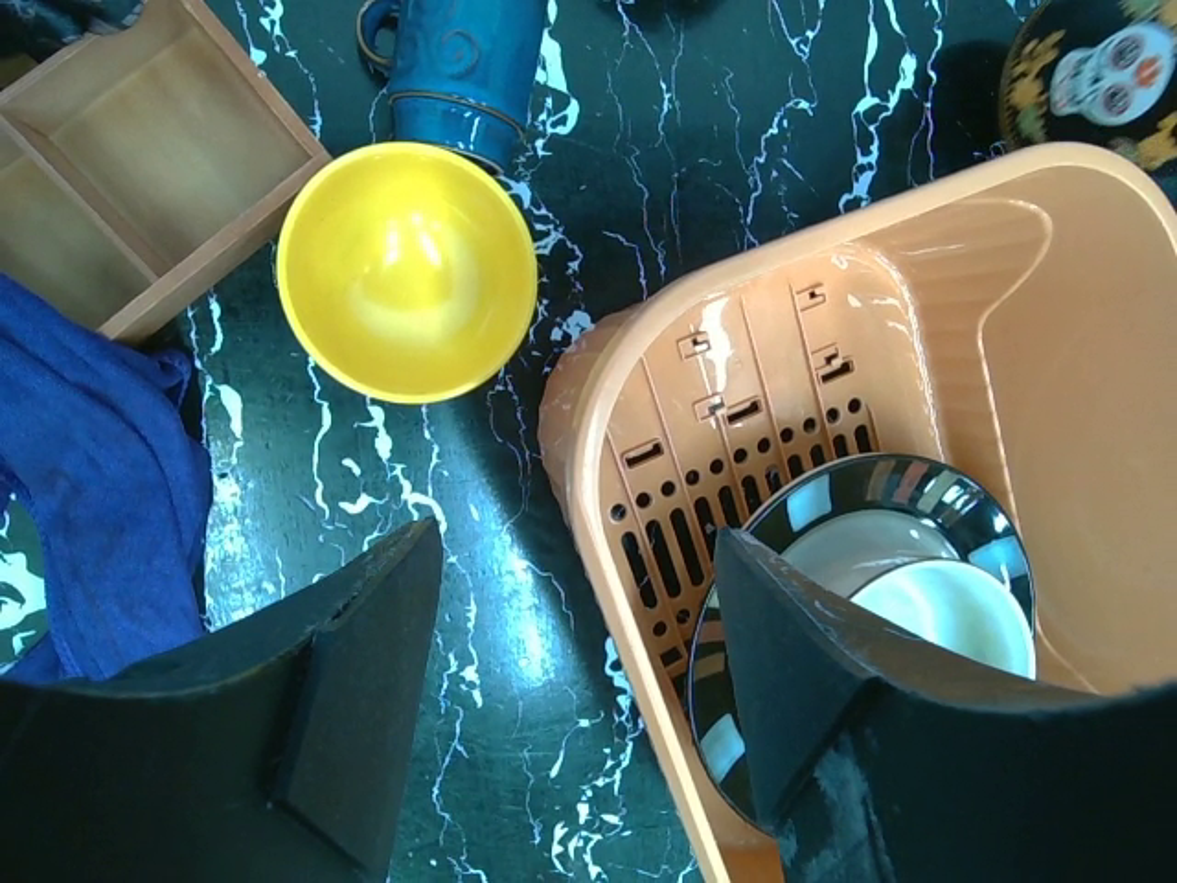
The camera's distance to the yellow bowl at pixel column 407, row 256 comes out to 0.339 meters.
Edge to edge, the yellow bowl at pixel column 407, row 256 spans 0.110 meters.
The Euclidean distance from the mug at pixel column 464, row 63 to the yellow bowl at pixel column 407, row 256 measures 0.088 meters.
